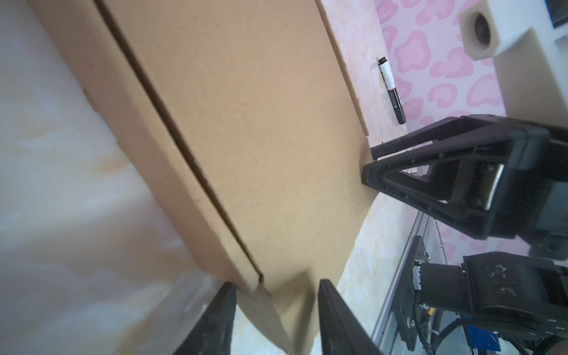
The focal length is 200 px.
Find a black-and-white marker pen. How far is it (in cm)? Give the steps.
Location: (383, 64)
Edge pixels: (381, 58), (404, 123)
Size in the image = sqrt((404 - 381)^2 + (123 - 58)^2) = 69 px
Physical size: about 14.7 cm
Depth = focal length * physical size / size in the image = 200 * 14.7 / 69 = 42.6 cm
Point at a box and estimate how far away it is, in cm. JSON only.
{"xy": [214, 84], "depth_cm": 7.5}
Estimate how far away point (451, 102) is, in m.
0.500
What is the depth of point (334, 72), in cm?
15.1
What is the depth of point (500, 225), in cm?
12.7
